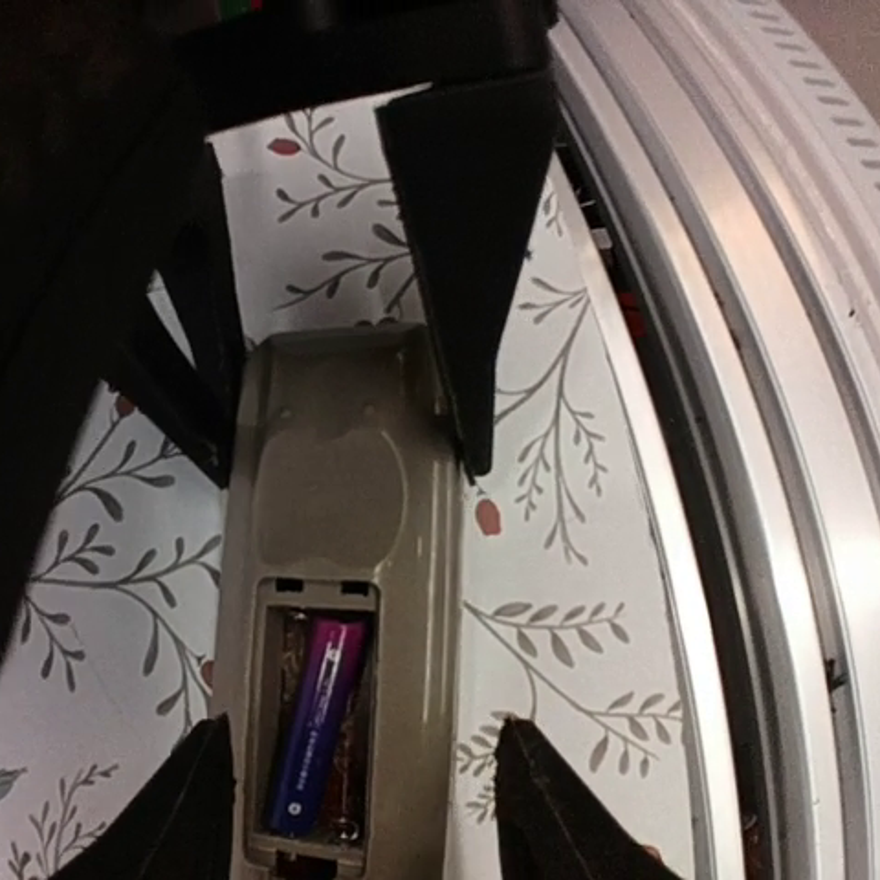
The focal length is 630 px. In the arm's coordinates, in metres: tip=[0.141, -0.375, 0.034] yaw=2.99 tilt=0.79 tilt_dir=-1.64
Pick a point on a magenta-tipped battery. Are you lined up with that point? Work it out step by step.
Magenta-tipped battery: pixel (338, 642)
Going straight down, the gripper lands at: (369, 739)
Offset right in the image ~ -0.007 m
Offset up in the image ~ 0.018 m
Image right, in the arm's axes = (cos(yaw), sin(yaw)) = (cos(2.99), sin(2.99)) = (-0.989, 0.151)
Image up, in the arm's axes = (-sin(yaw), cos(yaw)) = (-0.151, -0.989)
Move = offset right * image right + offset up * image up = -0.007 * (-0.989, 0.151) + 0.018 * (-0.151, -0.989) = (0.004, -0.019) m
Goal = tip + move = (0.141, -0.375) + (0.004, -0.019) = (0.145, -0.394) m
Length of the move = sqrt(0.004**2 + (-0.019)**2) = 0.019 m
Lined up (within 0.02 m)? 0.019 < 0.02, so yes
